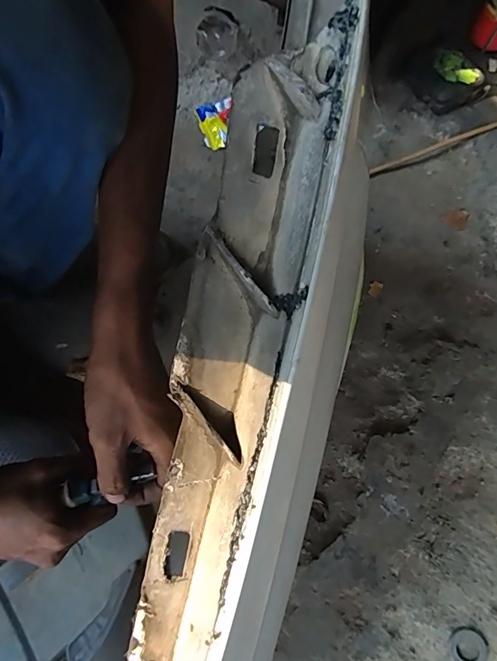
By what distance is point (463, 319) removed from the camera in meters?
0.633

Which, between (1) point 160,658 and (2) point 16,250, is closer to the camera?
(1) point 160,658

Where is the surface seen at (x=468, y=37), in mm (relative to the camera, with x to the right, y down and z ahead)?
(406, -534, 804)

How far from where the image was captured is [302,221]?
0.133 metres

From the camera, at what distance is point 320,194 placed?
12.8 cm

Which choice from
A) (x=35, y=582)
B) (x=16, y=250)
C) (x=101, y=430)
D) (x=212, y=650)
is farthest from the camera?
(x=35, y=582)

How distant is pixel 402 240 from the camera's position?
0.692 metres

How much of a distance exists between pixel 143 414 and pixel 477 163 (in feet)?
2.393

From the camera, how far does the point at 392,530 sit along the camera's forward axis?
517 mm

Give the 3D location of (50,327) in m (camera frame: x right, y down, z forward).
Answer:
(-0.290, 0.001, 0.606)

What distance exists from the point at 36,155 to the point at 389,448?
1.689 ft

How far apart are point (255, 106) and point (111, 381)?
205mm

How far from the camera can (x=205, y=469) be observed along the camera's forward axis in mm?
138

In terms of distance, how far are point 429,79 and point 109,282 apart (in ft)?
2.402

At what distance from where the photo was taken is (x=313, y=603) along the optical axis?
489 millimetres

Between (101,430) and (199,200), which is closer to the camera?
(101,430)

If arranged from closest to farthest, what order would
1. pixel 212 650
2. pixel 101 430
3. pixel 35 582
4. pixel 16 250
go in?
pixel 212 650
pixel 101 430
pixel 16 250
pixel 35 582

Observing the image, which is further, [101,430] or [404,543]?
[404,543]

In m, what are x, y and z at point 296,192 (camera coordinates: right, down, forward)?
(0.015, -0.044, 0.138)

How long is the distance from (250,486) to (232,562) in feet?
0.081

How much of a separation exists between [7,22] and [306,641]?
2.016 feet

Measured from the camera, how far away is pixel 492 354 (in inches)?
23.94

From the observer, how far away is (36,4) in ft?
0.639
